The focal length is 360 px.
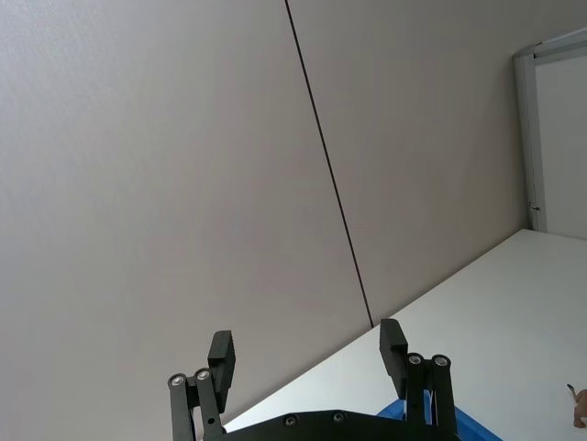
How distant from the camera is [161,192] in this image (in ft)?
1.37

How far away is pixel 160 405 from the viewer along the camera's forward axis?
1.464ft

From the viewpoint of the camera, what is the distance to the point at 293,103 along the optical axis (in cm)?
48.6

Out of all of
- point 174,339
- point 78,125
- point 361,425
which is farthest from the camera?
point 174,339

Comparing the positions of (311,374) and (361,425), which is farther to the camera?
(311,374)

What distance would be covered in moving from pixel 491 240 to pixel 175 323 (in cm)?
62.0

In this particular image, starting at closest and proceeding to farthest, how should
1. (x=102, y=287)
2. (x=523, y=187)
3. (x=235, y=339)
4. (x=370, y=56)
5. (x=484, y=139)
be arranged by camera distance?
(x=102, y=287) → (x=235, y=339) → (x=370, y=56) → (x=484, y=139) → (x=523, y=187)

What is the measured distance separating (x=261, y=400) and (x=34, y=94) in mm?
467

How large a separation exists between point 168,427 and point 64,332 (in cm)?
18.2

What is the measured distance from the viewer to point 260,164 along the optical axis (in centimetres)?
47.4

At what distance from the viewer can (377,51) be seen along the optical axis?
0.54 meters

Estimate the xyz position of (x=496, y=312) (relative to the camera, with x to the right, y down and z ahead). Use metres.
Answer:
(0.313, 0.152, 0.557)

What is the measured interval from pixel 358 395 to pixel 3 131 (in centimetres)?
50.2

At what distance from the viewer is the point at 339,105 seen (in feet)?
1.71

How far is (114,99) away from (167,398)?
0.36 m

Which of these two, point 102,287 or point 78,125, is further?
point 102,287

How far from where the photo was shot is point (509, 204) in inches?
29.04

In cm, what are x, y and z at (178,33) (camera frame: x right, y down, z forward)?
(-13.2, -20.5, 40.6)

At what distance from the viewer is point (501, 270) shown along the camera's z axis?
658 millimetres

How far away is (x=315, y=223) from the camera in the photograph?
525mm

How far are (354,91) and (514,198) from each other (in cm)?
44.8

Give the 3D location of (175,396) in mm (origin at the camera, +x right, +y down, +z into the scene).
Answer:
(-50, 76, 150)

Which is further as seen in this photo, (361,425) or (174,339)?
(174,339)
